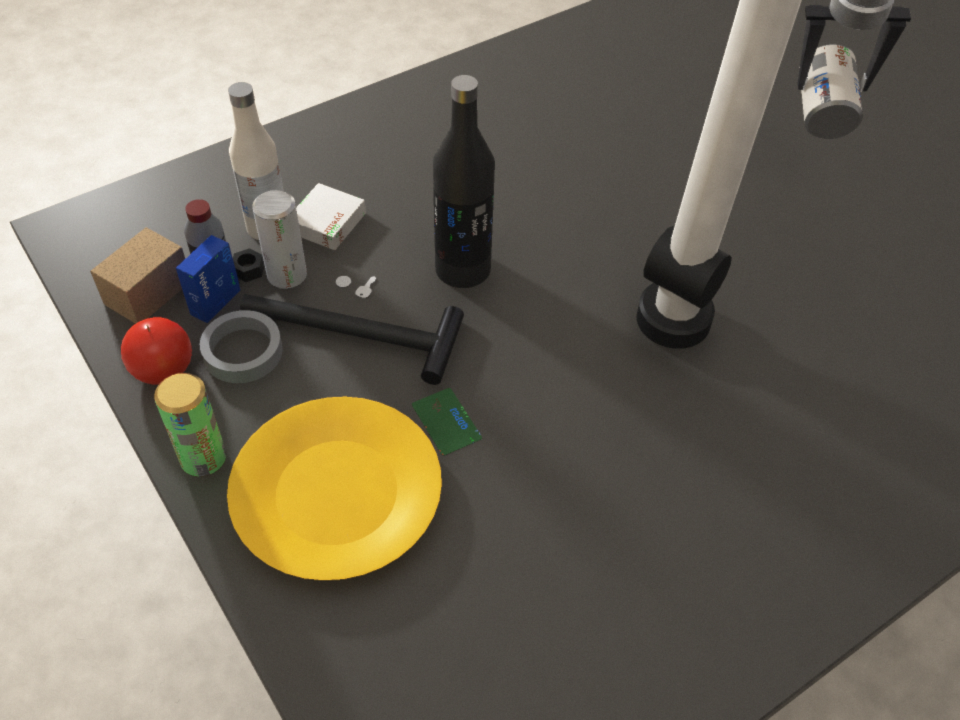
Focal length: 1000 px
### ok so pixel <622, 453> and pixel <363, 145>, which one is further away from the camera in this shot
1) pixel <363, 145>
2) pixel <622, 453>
1

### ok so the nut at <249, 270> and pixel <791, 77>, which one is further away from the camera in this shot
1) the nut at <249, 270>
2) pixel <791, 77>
2

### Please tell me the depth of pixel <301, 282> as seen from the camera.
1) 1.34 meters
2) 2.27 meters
1

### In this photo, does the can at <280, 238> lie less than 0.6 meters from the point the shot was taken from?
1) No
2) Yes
1

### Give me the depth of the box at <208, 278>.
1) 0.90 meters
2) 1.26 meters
2

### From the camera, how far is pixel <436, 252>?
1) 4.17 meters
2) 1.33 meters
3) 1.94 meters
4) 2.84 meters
2

